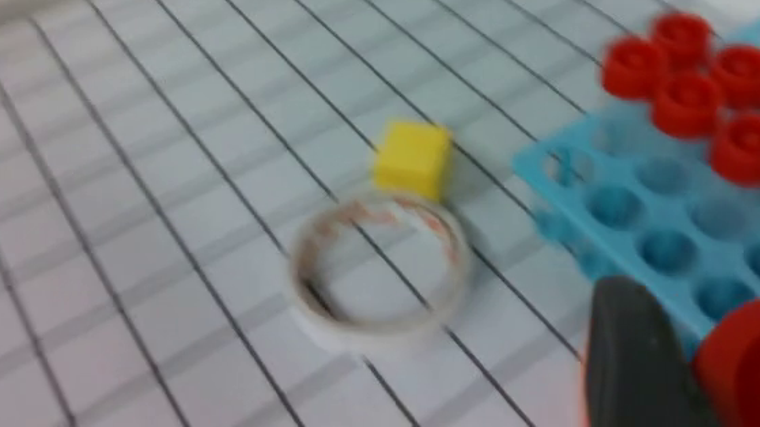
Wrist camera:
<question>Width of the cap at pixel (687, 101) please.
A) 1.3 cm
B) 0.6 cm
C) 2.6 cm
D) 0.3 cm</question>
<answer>C)</answer>
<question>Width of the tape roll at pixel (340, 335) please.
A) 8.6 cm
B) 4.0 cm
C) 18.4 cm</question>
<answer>A)</answer>
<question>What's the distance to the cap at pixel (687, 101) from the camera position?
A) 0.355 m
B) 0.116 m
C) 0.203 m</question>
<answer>A)</answer>
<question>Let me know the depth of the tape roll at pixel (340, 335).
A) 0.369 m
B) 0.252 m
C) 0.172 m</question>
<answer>A)</answer>
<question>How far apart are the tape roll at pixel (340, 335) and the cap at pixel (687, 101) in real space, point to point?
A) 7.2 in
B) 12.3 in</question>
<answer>A)</answer>
